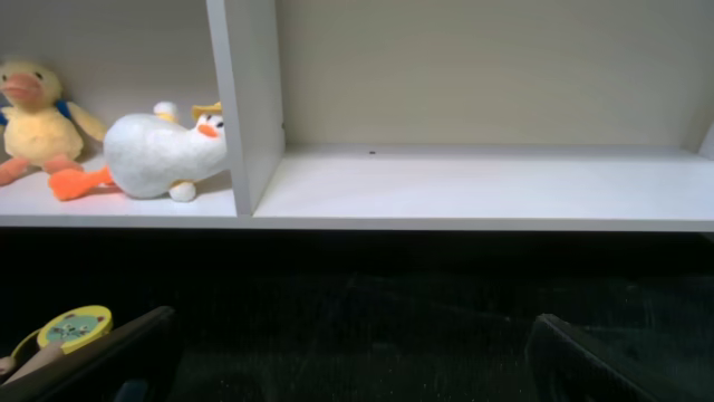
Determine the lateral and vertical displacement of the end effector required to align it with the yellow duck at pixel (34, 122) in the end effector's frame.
left 33.5 cm, down 2.8 cm

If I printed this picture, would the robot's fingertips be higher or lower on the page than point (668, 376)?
higher

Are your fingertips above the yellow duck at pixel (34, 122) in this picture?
no

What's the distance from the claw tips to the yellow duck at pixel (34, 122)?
44.3 cm

